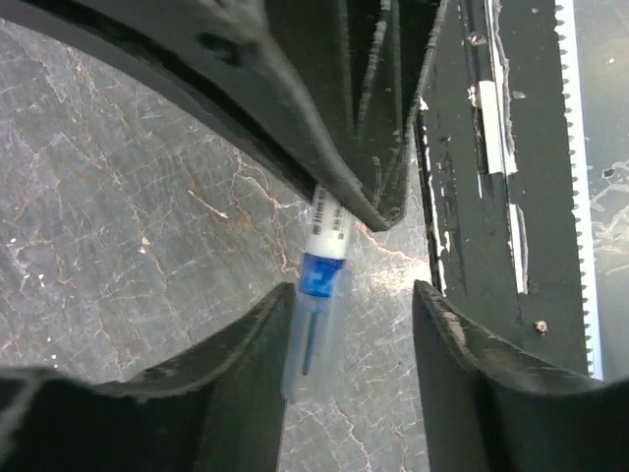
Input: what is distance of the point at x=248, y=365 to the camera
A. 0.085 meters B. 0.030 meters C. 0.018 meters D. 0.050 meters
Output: A
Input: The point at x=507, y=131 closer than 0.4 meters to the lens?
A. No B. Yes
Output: B
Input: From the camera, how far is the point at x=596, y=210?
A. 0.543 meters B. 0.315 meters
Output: B
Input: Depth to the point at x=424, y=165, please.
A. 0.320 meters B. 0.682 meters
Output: A
